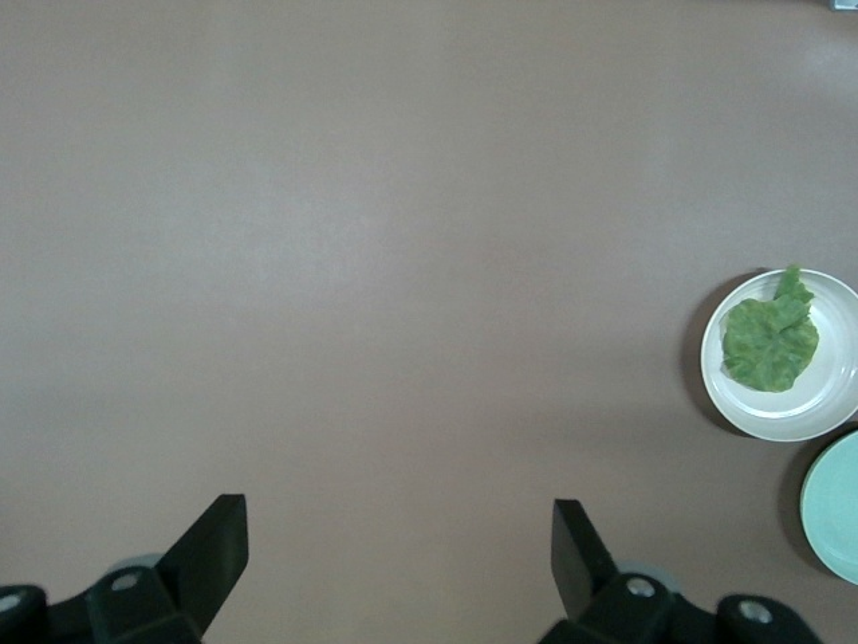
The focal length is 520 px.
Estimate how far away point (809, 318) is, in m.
0.594
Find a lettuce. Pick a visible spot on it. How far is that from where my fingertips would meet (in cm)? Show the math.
Where the fingertips would meet: pixel (400, 524), depth ≈ 16.4 cm
Lettuce: pixel (767, 340), depth ≈ 59.4 cm
Ahead = object depth - fingertip depth = 59.4 - 16.4 = 43.0 cm
Right of the fingertips ≈ 39.5 cm
Down from the fingertips ≈ -4.8 cm
Total distance = √(ahead² + right² + down²) = √(43.0² + 39.5² + (-4.8)²) = 58.6 cm
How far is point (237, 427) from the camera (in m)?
0.641
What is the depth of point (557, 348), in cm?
62.0
